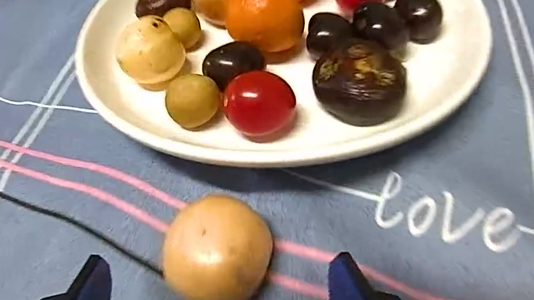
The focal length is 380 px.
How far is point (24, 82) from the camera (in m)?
0.272
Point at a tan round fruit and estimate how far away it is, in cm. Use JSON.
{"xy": [217, 251], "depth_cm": 13.2}
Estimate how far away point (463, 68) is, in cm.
15.3
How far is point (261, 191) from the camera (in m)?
0.170
